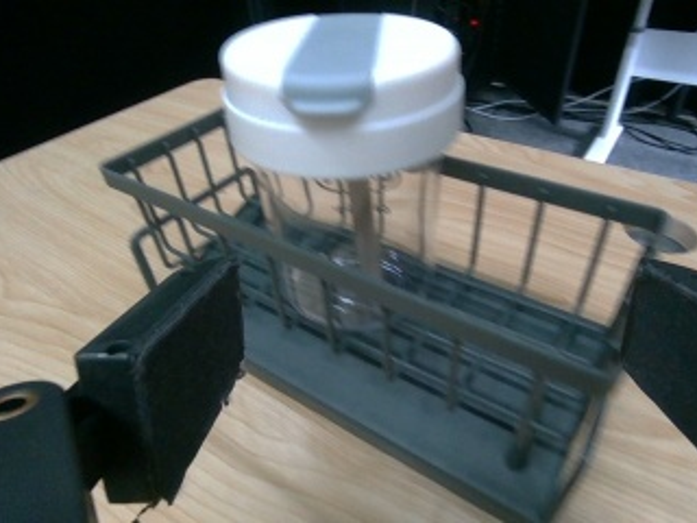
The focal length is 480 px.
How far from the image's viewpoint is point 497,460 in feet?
0.62

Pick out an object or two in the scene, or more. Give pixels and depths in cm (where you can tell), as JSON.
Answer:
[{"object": "dark wire basket", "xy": [532, 360]}, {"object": "white lid", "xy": [345, 92], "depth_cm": 12.9}]

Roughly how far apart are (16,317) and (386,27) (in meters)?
0.28

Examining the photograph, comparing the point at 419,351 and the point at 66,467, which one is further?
the point at 419,351

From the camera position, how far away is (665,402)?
7.9cm

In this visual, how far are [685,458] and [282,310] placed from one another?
0.20m

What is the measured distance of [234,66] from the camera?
14.5 cm

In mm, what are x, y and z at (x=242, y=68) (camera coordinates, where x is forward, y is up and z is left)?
(142, 57, 31)

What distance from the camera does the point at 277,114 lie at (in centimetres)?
13.8

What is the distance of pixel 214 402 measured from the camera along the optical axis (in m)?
0.08

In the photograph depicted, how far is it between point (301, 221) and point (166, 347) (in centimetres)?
10.1

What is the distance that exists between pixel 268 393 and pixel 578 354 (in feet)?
0.50

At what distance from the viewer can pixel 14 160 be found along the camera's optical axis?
1.554ft

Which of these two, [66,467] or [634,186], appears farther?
[634,186]

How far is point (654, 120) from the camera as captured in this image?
5.728 feet

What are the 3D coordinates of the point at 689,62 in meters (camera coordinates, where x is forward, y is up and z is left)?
(1.386, 0.622, -1.062)

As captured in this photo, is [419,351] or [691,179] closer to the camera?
[419,351]

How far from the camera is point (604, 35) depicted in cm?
169.1
